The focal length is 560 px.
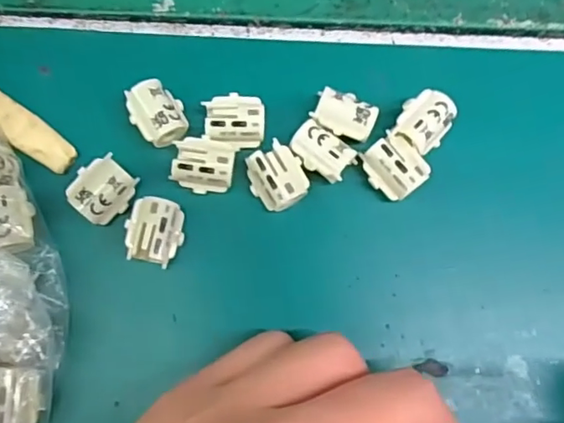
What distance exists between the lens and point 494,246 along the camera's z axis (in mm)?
211

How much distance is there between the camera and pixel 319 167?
7.88 inches

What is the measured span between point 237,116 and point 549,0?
136 millimetres

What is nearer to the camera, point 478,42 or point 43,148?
point 43,148

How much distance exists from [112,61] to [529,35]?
0.543ft

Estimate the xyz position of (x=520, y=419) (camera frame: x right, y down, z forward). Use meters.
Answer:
(0.082, 0.072, 0.197)

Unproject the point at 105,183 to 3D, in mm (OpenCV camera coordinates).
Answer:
(-62, -10, 191)

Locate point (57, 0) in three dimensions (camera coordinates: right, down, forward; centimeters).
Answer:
(-9.0, -8.5, 22.0)

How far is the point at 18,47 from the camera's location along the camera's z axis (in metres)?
0.213

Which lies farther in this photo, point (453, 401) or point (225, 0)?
point (225, 0)

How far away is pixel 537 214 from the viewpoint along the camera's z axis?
213mm

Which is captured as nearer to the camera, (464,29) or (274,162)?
(274,162)

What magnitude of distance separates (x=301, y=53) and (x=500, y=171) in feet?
0.292

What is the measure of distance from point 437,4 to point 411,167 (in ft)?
0.244

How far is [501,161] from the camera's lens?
21.5 centimetres

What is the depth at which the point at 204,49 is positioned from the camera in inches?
8.61

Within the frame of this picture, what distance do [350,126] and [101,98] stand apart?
95mm

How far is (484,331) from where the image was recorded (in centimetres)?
20.5

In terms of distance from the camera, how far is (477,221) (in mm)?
213

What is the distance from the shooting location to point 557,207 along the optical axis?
0.214m

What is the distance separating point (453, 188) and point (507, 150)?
25mm
